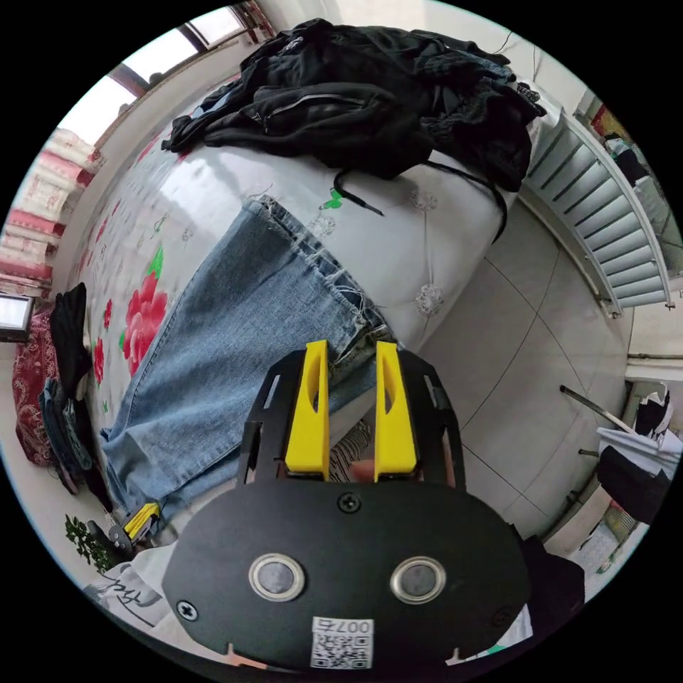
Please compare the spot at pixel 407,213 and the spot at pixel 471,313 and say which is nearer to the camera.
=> the spot at pixel 407,213
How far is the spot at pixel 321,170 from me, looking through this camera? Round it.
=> 21 centimeters
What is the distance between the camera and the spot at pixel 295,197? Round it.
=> 22 centimeters
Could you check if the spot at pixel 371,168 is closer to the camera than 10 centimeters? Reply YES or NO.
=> NO
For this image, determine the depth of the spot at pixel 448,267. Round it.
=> 19 centimeters
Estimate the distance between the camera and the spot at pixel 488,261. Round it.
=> 90 centimeters
